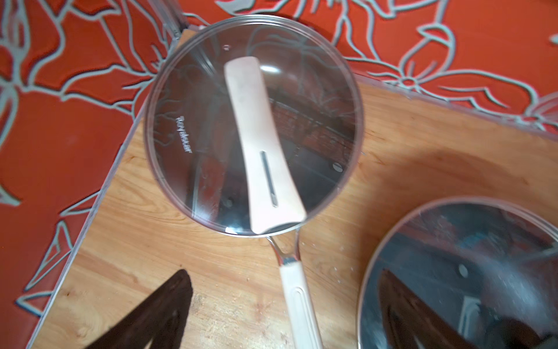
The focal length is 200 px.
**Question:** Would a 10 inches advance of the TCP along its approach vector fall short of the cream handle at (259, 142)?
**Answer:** No

